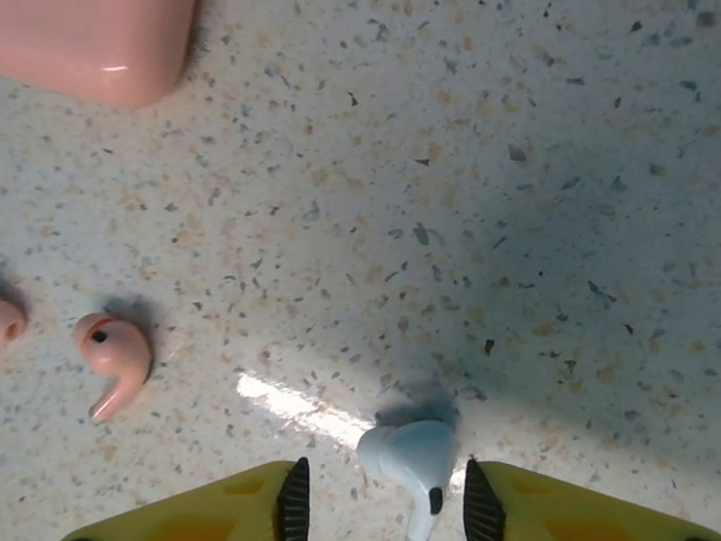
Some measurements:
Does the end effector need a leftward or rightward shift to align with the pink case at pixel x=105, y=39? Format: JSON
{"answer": "left"}
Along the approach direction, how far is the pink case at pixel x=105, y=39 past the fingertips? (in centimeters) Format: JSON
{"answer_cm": 5.5}
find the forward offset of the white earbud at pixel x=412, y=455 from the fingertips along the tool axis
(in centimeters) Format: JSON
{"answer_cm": 1.7}
